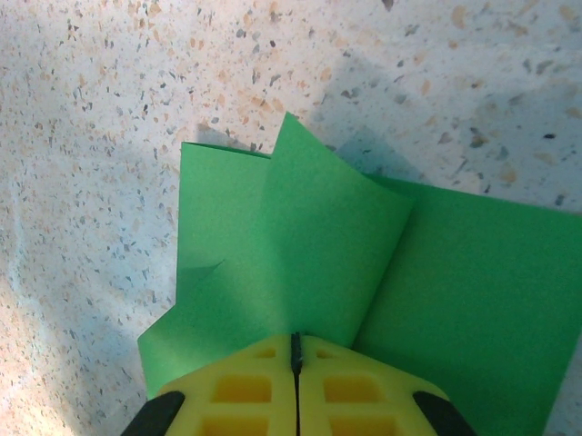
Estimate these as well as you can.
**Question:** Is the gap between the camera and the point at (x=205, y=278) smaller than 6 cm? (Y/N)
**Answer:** N

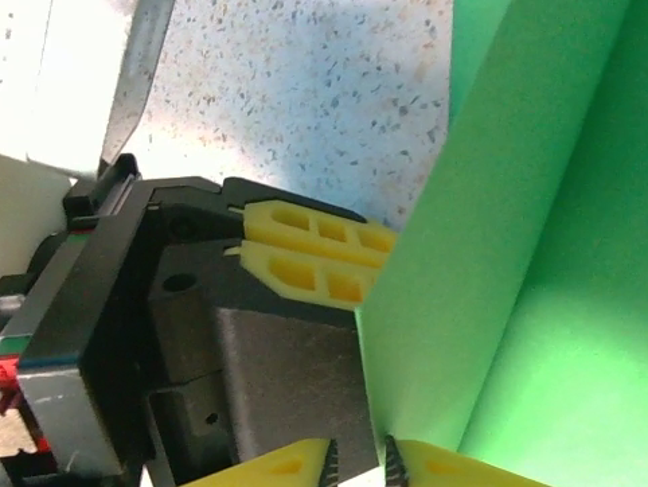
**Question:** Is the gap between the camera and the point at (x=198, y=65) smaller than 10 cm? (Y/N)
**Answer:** N

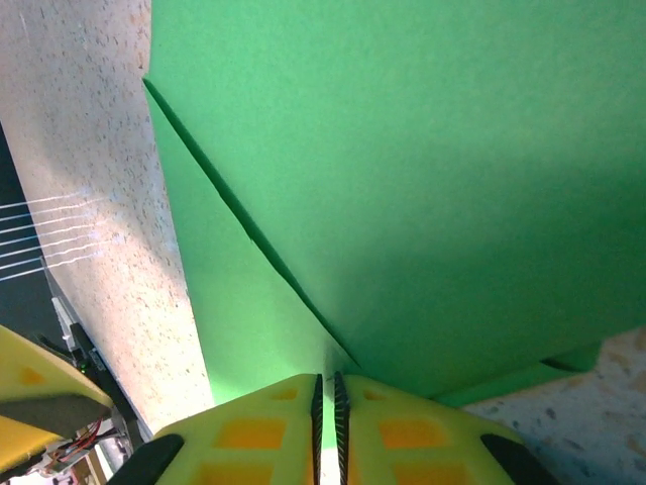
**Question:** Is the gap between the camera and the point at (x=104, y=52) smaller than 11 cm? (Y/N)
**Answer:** N

